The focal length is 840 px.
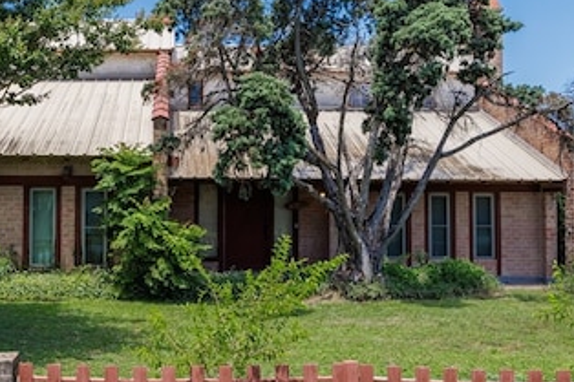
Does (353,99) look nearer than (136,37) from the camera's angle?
No

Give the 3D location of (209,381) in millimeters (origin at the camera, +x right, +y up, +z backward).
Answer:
(-587, -1420, -6377)

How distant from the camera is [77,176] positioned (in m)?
20.0

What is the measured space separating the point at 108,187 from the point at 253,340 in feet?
37.0

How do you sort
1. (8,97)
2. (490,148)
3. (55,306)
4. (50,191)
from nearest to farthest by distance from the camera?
(8,97)
(55,306)
(50,191)
(490,148)

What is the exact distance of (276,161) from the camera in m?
16.7

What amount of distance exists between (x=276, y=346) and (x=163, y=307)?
396 inches

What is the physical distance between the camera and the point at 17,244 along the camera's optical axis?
65.5 ft

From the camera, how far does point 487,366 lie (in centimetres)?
1104

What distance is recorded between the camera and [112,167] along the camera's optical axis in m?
17.4

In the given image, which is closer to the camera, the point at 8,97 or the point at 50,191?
the point at 8,97

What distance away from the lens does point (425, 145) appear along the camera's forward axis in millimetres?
23404

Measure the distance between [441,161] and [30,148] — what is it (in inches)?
422

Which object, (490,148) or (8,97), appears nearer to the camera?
(8,97)

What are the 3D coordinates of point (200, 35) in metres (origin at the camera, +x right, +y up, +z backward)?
(-1.78, 3.19, -17.13)

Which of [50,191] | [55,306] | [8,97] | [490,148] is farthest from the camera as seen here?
[490,148]

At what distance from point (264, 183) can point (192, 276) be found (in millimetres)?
2470

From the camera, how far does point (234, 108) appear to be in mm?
16819

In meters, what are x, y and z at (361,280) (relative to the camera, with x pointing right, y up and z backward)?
(1.60, -1.96, -19.03)

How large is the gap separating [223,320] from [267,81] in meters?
10.6

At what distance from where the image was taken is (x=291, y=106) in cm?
1682

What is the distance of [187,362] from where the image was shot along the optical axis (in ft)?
21.4

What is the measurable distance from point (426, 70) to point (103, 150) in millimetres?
6974
